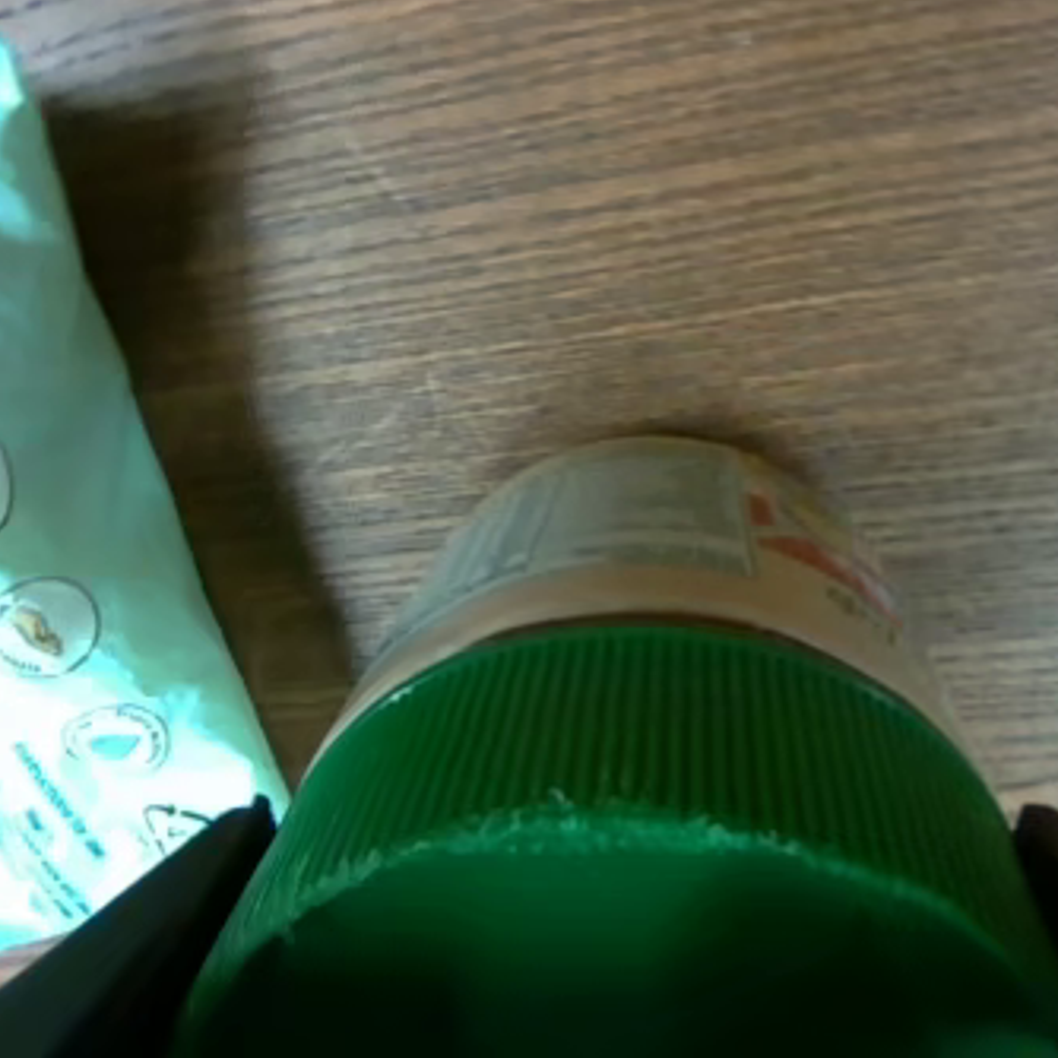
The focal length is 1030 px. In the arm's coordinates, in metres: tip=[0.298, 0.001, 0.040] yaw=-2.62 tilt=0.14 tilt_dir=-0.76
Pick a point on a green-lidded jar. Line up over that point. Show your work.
Green-lidded jar: pixel (644, 834)
Going straight down, the gripper lands at: (655, 622)
Offset right in the image ≈ 0.002 m
Offset up in the image ≈ 0.027 m (measured parallel to the ground, though from here the point appears below the landing spot)
Image right, in the arm's axes = (cos(yaw), sin(yaw)) = (cos(-2.62), sin(-2.62)) = (-0.867, -0.498)
Image up, in the arm's axes = (-sin(yaw), cos(yaw)) = (0.498, -0.867)
Move = offset right · image right + offset up · image up = 0.002 · (-0.867, -0.498) + 0.027 · (0.498, -0.867) = (0.012, -0.024) m
Goal = tip + move = (0.298, 0.001) + (0.012, -0.024) = (0.310, -0.023) m
Distance to move = √(0.012² + (-0.024)²) = 0.027 m
Lined up before moving (within 0.02 m)? 0.027 ≥ 0.02, so no
